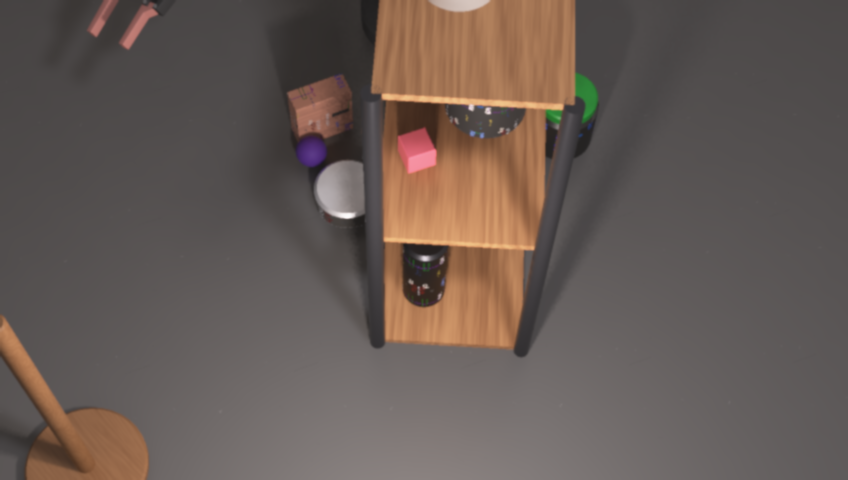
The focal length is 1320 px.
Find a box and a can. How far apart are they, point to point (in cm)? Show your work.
Box: pixel (321, 108), depth: about 167.8 cm
Can: pixel (341, 194), depth: about 166.4 cm
Difference across the image: about 11.3 cm
Depth difference = 167.8 - 166.4 = 1.4 cm
Straight-line distance = sqrt(difference across the image^2 + depth difference^2) = sqrt(11.3^2 + 1.4^2) = 11.4 cm
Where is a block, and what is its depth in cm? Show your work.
Position in the image: (416, 150)
Edge pixels: (410, 132), (422, 168)
Size in pixels = sqrt((422 - 410)^2 + (168 - 132)^2) = 38 px
Physical size: about 4.0 cm
Depth = focal length * physical size / size in pixels = 1320 * 4.0 / 38 = 138.9 cm
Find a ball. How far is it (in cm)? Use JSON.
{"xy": [311, 151], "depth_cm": 169.0}
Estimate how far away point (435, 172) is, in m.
1.405
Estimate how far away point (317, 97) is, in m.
1.668
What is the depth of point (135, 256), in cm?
165.6
